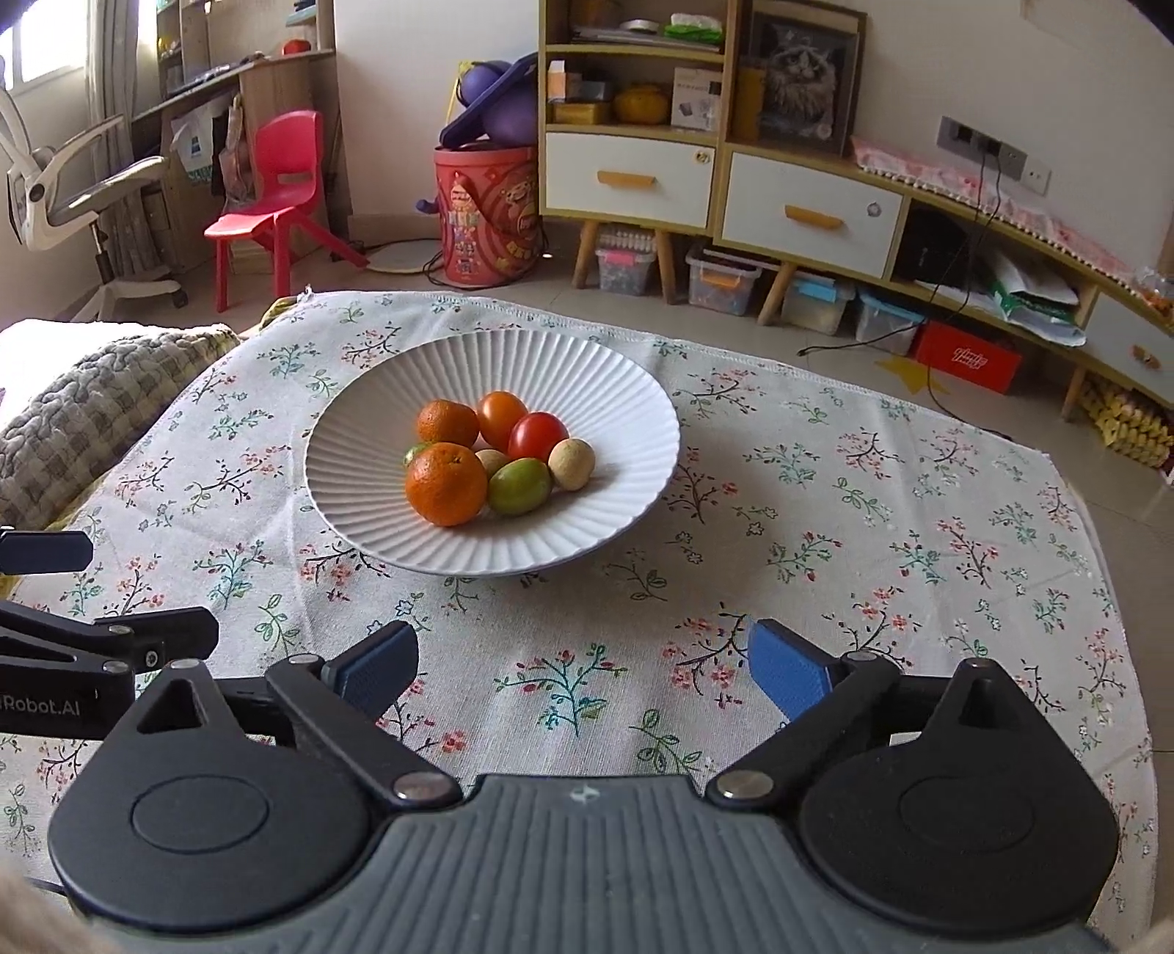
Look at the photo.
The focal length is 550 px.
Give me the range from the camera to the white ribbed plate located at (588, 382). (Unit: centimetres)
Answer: 34.5 centimetres
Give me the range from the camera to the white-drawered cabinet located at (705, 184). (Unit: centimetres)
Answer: 95.6 centimetres
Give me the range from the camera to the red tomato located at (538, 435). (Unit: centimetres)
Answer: 29.6 centimetres
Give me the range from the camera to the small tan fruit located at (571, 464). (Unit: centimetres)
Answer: 28.0 centimetres
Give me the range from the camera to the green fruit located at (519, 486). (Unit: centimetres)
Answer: 27.4 centimetres
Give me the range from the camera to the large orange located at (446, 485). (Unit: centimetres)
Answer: 25.3 centimetres
